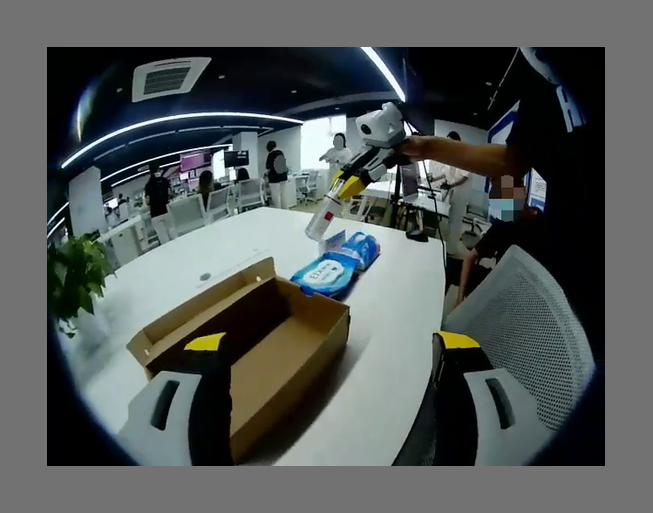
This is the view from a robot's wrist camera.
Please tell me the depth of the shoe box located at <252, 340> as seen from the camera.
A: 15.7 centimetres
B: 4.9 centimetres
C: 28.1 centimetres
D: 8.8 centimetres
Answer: C
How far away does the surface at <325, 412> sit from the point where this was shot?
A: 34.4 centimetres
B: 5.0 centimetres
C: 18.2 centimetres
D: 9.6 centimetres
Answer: C
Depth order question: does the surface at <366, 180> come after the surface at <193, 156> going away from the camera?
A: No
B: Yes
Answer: A
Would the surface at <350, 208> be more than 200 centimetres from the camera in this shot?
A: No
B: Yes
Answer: B
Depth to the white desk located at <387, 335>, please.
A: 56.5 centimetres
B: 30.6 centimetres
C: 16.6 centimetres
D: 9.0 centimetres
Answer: B
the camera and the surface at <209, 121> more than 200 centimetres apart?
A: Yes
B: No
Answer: A
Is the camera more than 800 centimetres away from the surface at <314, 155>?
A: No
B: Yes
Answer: A
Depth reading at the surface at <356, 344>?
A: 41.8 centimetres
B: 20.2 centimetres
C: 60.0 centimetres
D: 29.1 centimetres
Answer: D
